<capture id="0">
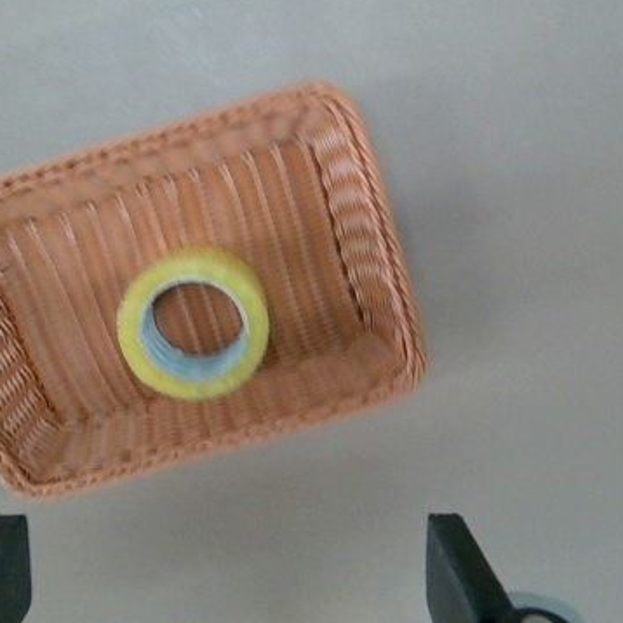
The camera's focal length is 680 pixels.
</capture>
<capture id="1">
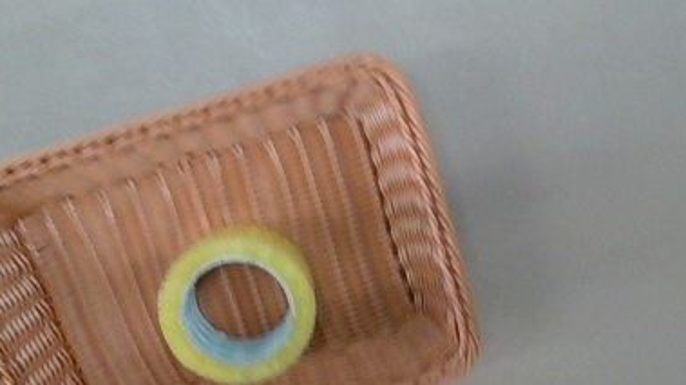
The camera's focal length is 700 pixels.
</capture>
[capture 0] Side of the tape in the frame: left.
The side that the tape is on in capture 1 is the left.
